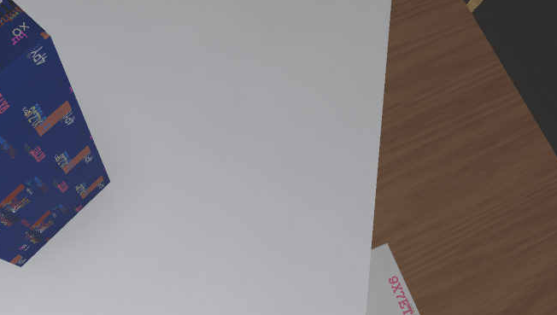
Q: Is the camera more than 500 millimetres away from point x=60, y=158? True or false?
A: False.
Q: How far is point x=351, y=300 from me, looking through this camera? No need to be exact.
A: 405 millimetres.
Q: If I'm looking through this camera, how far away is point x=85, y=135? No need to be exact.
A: 294 millimetres.
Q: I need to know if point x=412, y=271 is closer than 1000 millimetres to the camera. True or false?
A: True.
